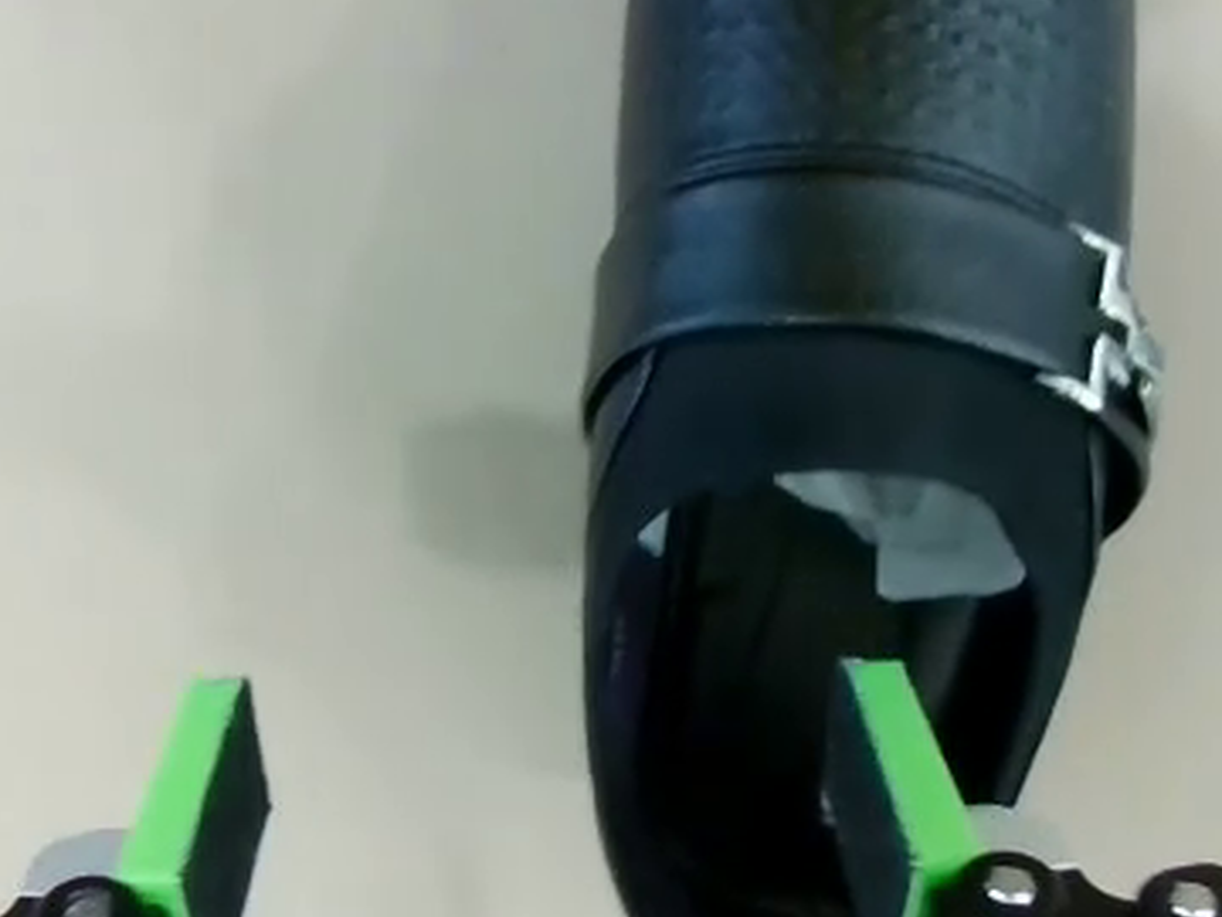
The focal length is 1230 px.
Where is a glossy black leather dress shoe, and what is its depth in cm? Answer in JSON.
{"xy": [874, 405], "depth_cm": 14.7}
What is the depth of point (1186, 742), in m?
0.24
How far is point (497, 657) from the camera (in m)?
0.27
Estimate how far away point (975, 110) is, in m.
0.15
